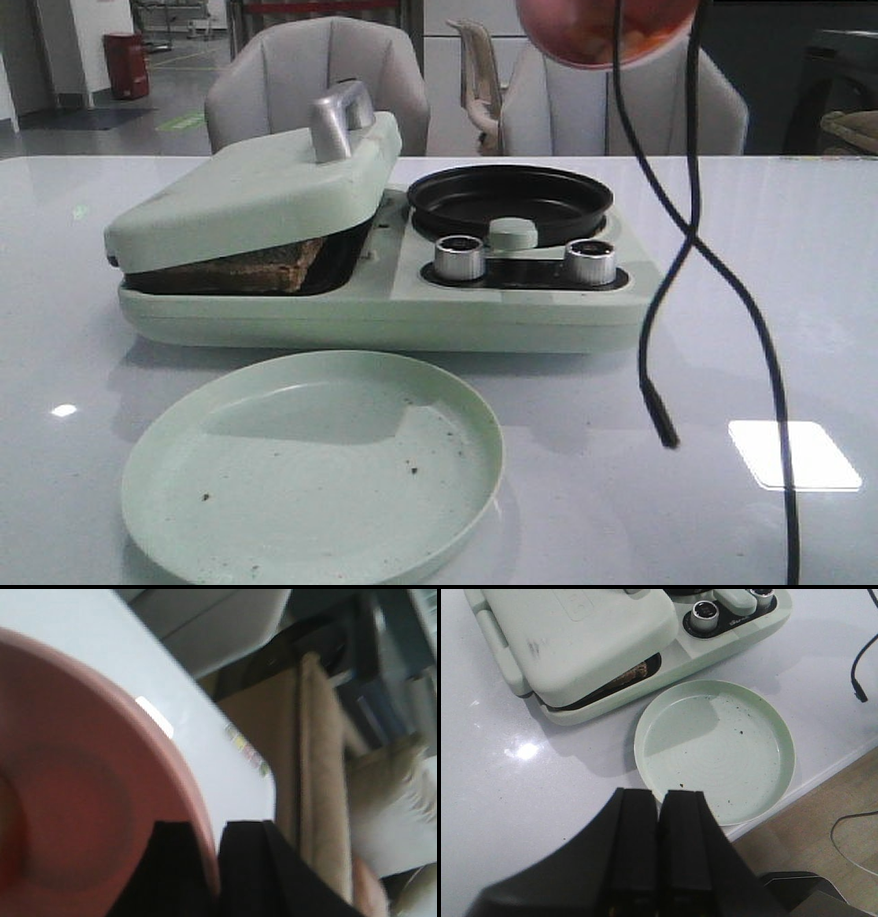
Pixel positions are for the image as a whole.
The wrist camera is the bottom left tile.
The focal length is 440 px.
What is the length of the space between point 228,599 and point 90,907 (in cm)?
97.5

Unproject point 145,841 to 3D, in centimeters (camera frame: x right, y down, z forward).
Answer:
(-2.6, 3.0, 15.4)

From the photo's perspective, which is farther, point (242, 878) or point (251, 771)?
point (251, 771)

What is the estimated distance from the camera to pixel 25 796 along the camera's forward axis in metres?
0.167

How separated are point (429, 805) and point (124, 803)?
1587mm

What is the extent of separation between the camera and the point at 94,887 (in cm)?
16.4

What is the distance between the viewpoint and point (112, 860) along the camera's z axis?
0.161 meters

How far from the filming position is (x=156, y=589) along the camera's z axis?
3.491 ft

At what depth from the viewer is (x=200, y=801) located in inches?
4.37

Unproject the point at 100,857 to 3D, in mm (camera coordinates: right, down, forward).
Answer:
(-44, 38, 163)

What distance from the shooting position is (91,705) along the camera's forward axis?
13.9 centimetres

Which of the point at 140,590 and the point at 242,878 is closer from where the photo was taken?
the point at 242,878

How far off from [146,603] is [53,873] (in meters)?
1.019

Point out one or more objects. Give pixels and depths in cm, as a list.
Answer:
- pink bowl (73, 826): 16.5 cm

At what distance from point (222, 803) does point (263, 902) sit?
0.621 meters

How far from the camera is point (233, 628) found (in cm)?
105.1

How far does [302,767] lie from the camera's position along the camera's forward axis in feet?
4.276

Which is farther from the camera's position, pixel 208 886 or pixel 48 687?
pixel 48 687
